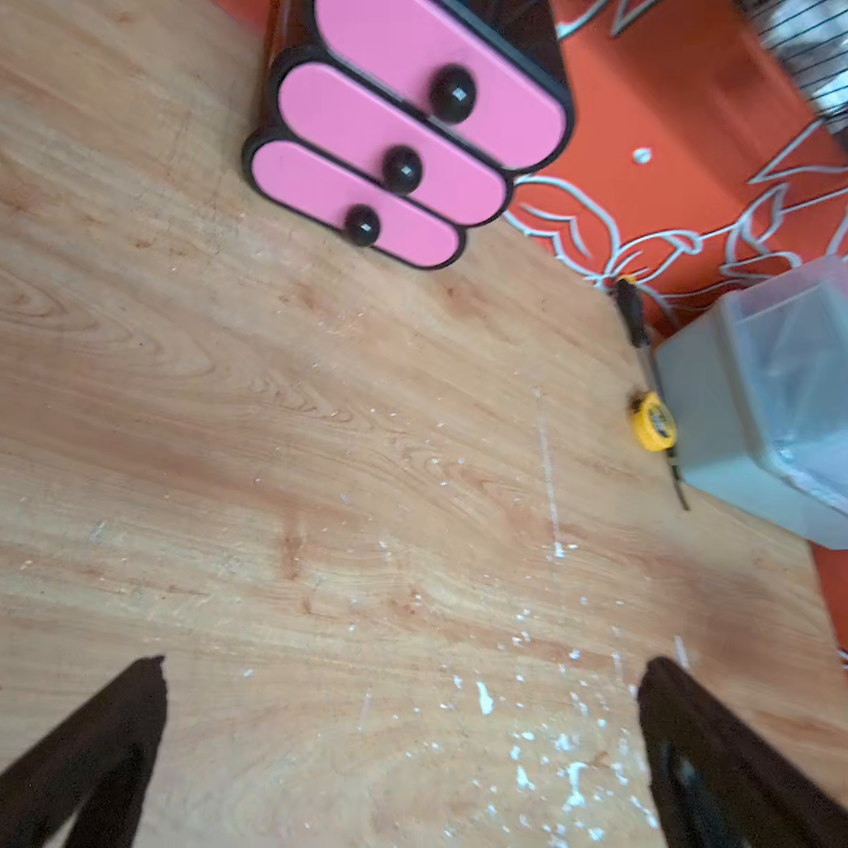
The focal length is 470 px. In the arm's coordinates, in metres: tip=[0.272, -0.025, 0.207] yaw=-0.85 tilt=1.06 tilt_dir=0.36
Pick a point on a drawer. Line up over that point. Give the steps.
Drawer: pixel (292, 174)
Going straight down, the gripper lands at: (192, 679)
Gap right in the picture ≈ 0.004 m
Gap up in the picture ≈ 0.312 m
Picture right, in the arm's axes = (cos(yaw), sin(yaw)) = (cos(-0.85), sin(-0.85)) = (0.660, -0.751)
Picture up, in the arm's axes = (-sin(yaw), cos(yaw)) = (0.751, 0.660)
Move = gap right × picture right + gap up × picture up = 0.004 × (0.660, -0.751) + 0.312 × (0.751, 0.660) = (0.237, 0.203) m
Target = tip + move = (0.272, -0.025) + (0.237, 0.203) = (0.509, 0.178) m
Distance to move = √(0.237² + 0.203²) = 0.312 m
Already lined up (within 0.02 m)? 0.312 ≥ 0.02, so no
